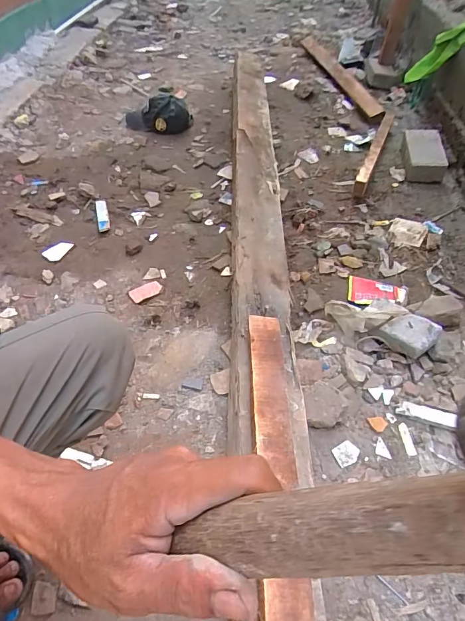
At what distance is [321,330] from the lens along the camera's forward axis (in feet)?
2.82

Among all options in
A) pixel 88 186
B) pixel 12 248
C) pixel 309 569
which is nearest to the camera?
pixel 309 569

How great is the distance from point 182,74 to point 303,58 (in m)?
0.64

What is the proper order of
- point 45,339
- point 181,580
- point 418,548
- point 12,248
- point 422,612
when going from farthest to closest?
point 12,248 > point 422,612 > point 45,339 > point 181,580 > point 418,548

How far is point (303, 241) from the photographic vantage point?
1077 millimetres

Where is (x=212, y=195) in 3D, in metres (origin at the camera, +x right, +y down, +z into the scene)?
(-0.066, -0.373, 1.261)

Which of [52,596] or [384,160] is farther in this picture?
[384,160]

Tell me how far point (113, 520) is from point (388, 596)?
546 millimetres

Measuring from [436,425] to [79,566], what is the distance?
27.12 inches

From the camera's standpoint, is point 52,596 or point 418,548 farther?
point 52,596

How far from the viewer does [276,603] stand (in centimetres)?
43.1

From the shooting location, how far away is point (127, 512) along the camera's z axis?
183 millimetres

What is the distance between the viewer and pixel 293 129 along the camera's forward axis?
1.53 meters

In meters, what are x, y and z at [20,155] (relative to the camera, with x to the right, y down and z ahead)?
(-0.774, -0.567, 1.425)

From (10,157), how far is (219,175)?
2.546 ft

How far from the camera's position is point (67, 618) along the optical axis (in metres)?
0.54

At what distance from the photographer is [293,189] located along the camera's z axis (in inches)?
48.96

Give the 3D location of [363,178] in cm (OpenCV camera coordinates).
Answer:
(38.7, -39.1, 115.4)

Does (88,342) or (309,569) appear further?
(88,342)

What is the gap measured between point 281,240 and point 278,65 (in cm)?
158.2

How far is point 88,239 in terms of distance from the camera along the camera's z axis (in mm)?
1090

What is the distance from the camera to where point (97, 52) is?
2177 mm

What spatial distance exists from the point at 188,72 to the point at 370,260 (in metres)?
1.63
